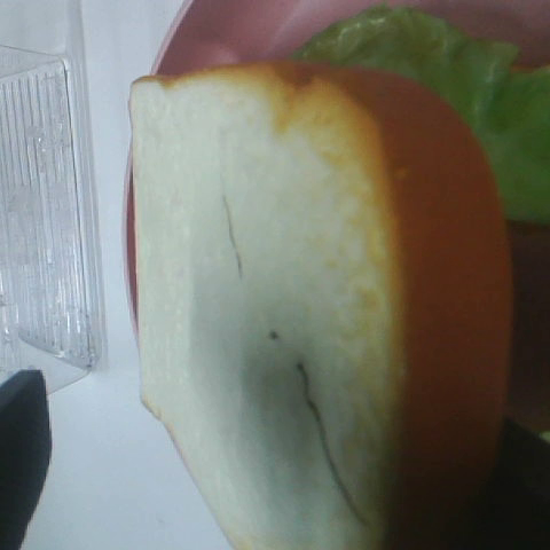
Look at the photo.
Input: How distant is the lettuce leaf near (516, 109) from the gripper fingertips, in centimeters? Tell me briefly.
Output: Around 9.1 cm, I'd say.
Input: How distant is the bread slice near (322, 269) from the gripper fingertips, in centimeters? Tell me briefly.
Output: Around 5.4 cm, I'd say.
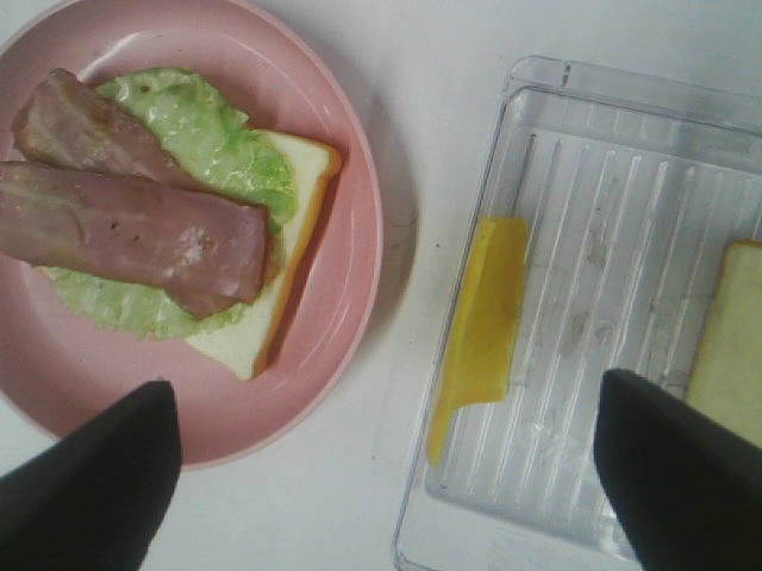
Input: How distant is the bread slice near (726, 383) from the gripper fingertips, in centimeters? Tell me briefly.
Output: Around 18.4 cm, I'd say.
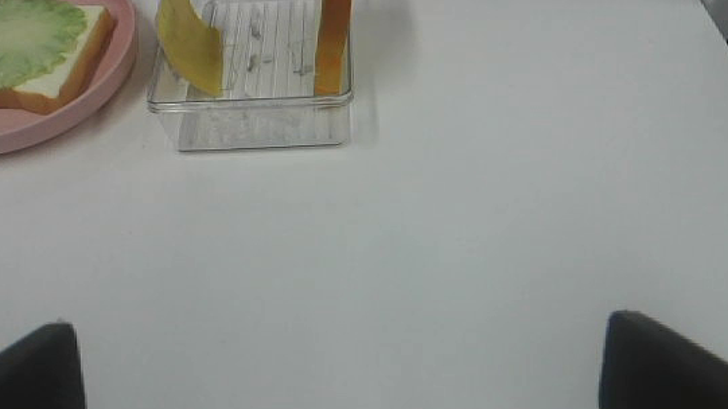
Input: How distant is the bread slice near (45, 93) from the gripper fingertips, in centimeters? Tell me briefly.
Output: Around 42.2 cm, I'd say.
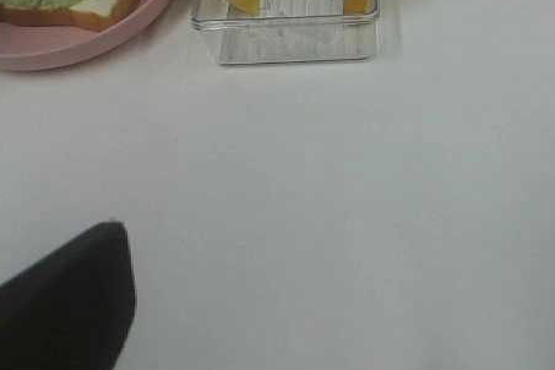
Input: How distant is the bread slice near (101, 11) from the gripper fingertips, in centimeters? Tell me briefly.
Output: Around 42.2 cm, I'd say.
